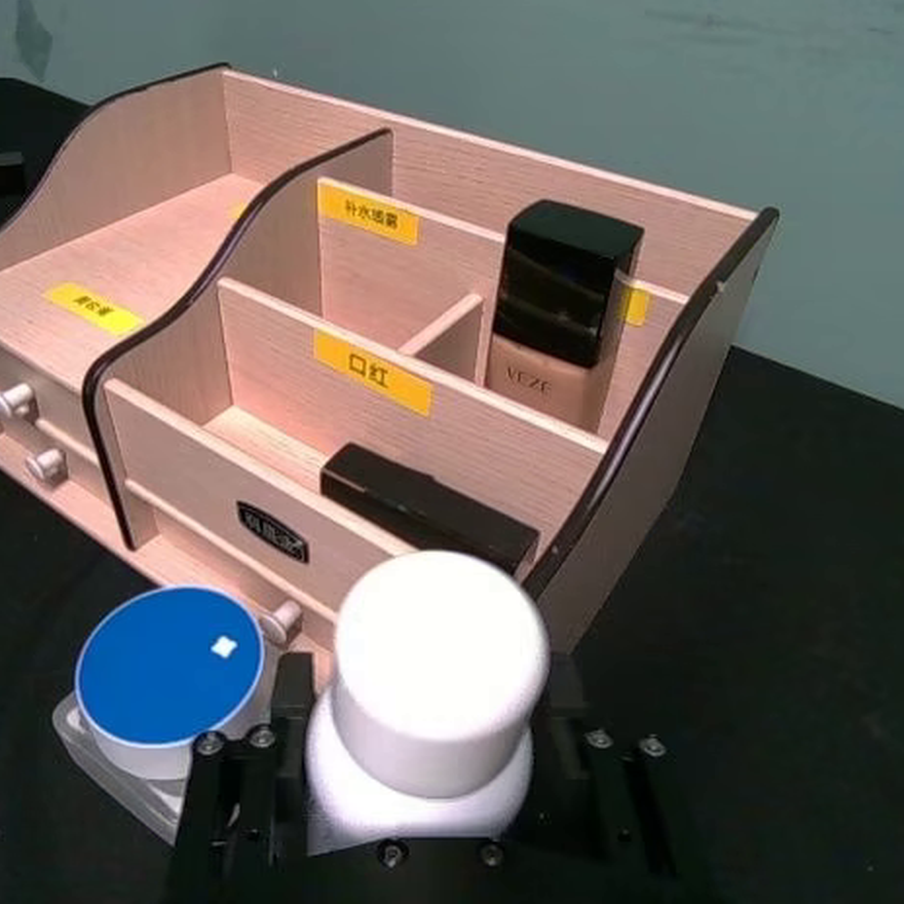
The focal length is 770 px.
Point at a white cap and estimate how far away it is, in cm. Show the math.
Position in the image: (441, 640)
Edges: (442, 552), (442, 795)
Apparent size = 795 - 552 = 243 px
Physical size ≈ 3.8 cm
Distance from the camera = focal length · physical size / apparent size = 770 · 3.8 / 243 = 12.0 cm
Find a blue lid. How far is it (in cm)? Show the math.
Position in the image: (172, 659)
Edges: (76, 665), (262, 665)
Apparent size = 262 - 76 = 186 px
Physical size ≈ 5.4 cm
Distance from the camera = focal length · physical size / apparent size = 770 · 5.4 / 186 = 22.4 cm
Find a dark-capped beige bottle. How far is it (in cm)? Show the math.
Position in the image: (565, 252)
Edges: (497, 299), (623, 327)
Apparent size = √((623 - 497)² + (327 - 299)²) = 129 px
Physical size ≈ 4.2 cm
Distance from the camera = focal length · physical size / apparent size = 770 · 4.2 / 129 = 25.1 cm
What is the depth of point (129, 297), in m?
0.319
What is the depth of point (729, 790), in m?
0.252
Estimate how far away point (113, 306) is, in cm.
31.2
